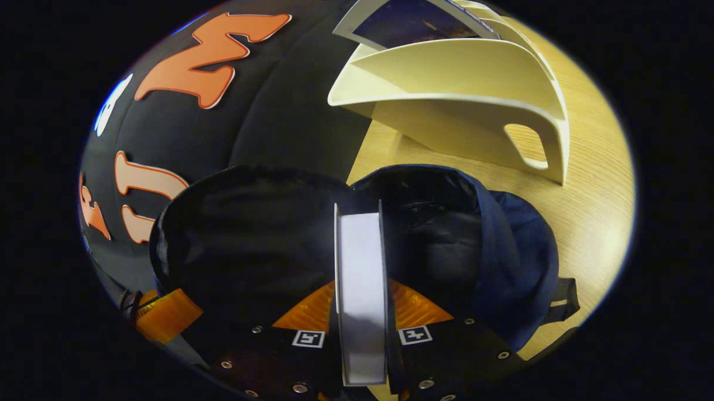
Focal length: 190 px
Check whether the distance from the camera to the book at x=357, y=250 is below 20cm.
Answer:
Yes.
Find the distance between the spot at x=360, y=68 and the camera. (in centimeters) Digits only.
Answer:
18.4
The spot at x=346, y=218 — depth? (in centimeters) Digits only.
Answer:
13.6
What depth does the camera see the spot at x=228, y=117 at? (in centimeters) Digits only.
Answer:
27.9
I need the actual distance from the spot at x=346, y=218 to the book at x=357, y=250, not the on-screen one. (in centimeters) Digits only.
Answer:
2.8
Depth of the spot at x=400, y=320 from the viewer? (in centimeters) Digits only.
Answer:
8.2
